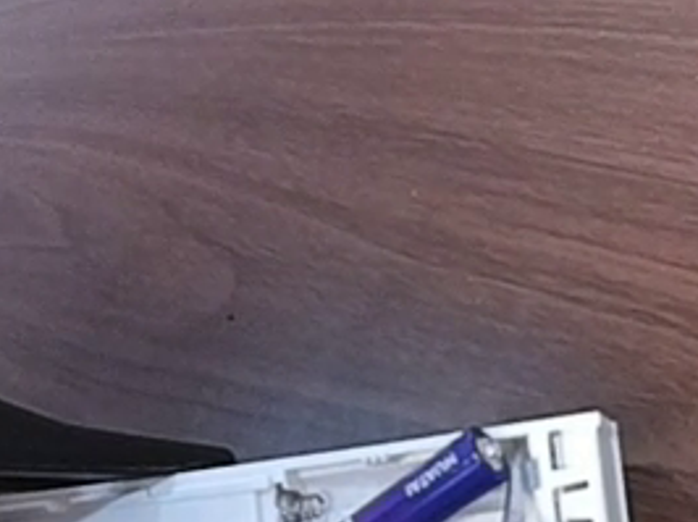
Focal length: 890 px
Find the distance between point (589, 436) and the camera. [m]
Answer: 0.134 m
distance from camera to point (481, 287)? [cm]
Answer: 19.9 cm
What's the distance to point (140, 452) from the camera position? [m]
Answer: 0.165 m
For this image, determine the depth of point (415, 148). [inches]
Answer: 9.4 in
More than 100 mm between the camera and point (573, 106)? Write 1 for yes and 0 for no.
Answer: 1
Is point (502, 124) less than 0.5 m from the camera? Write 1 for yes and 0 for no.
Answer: 1
